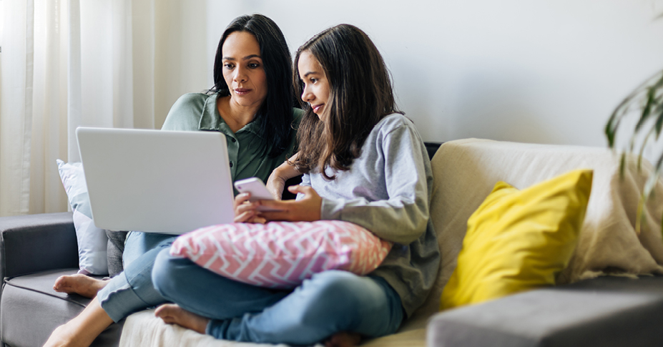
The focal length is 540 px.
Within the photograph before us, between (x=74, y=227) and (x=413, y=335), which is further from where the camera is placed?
(x=74, y=227)

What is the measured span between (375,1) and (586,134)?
796mm

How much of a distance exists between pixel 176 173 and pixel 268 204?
221mm

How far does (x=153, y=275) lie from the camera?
1.11 metres

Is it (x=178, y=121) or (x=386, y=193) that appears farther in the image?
(x=178, y=121)

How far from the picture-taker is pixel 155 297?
4.19 ft

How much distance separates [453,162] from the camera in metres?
1.36

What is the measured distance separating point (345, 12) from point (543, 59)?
734 mm

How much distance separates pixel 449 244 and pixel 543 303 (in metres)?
0.49

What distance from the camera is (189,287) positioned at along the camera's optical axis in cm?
107

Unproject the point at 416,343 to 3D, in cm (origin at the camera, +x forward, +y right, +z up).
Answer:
(102, 16, -32)

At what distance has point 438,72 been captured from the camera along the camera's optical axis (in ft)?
5.24

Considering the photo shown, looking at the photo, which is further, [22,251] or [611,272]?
[22,251]

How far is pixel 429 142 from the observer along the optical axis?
1.50m

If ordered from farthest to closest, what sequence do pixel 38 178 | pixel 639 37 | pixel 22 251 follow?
pixel 38 178
pixel 22 251
pixel 639 37

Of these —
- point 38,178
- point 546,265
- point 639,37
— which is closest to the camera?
point 546,265

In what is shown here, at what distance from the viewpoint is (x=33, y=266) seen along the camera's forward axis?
1.65 meters

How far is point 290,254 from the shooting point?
1.01 m

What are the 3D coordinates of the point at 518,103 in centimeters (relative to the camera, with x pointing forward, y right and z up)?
(142, 50, 19)

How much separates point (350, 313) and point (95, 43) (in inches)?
74.1

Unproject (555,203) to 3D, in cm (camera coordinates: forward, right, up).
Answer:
(97, 40, -5)

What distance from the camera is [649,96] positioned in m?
0.77

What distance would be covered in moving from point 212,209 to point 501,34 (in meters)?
0.88
